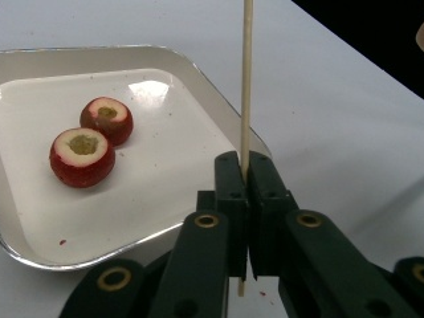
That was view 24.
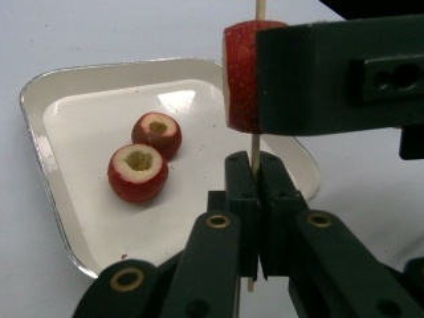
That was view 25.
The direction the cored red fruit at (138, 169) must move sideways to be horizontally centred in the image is right.
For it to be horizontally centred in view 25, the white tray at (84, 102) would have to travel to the right.
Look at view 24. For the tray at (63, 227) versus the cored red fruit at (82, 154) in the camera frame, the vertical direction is down.
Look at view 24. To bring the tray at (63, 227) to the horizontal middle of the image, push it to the right.
